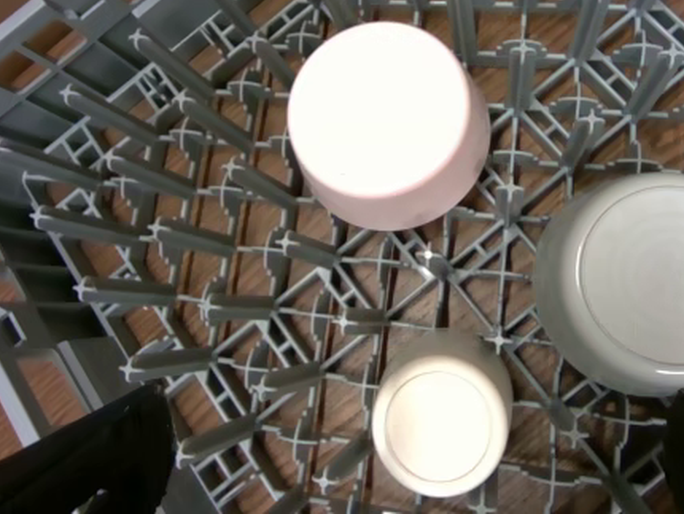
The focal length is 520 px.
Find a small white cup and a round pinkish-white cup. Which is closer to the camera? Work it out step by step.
Small white cup: at (441, 417), depth ≈ 21.5 cm
Round pinkish-white cup: at (387, 123), depth ≈ 26.7 cm
Compare the depths: 21.5 < 26.7
Closer to the camera: small white cup
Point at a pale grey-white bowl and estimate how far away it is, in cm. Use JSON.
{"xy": [660, 285], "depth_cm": 23.0}
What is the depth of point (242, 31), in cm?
34.4
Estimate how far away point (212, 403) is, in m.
0.34
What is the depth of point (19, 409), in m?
0.26
